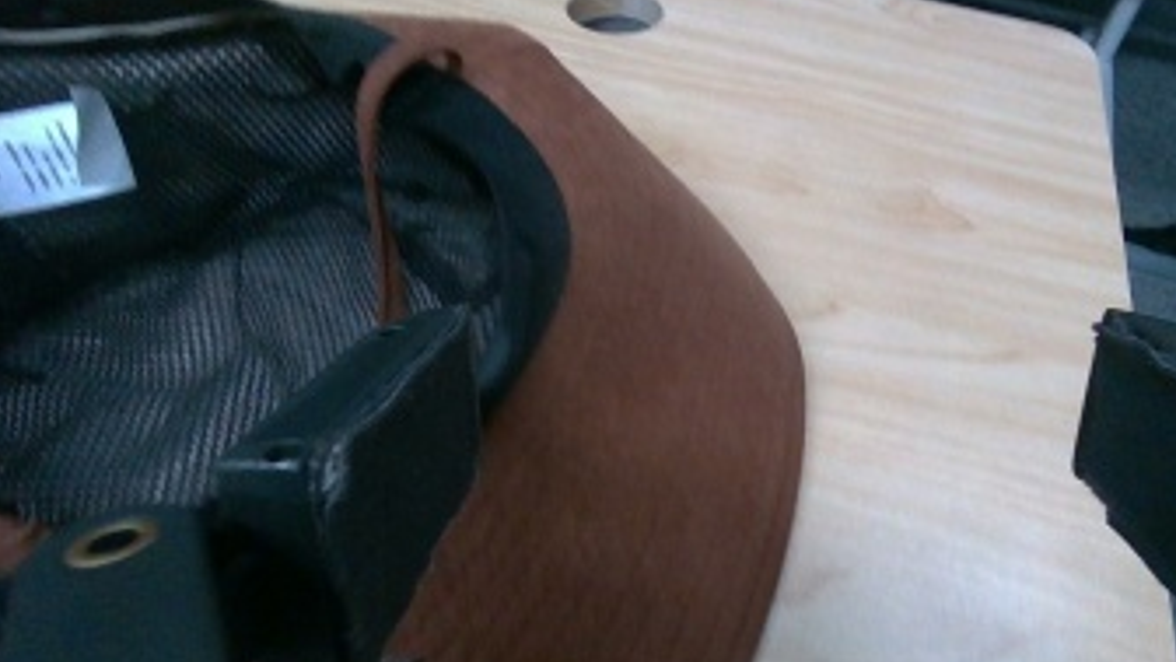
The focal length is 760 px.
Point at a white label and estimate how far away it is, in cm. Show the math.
Position in the image: (43, 155)
Edges: (27, 109), (52, 207)
Size in pixels = sqrt((52 - 27)^2 + (207 - 109)^2) = 101 px
True size: about 2.7 cm
Depth = focal length * true size / size in pixels = 760 * 2.7 / 101 = 20.3 cm
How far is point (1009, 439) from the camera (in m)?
0.24
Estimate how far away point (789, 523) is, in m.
0.21
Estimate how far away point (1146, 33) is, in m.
1.73
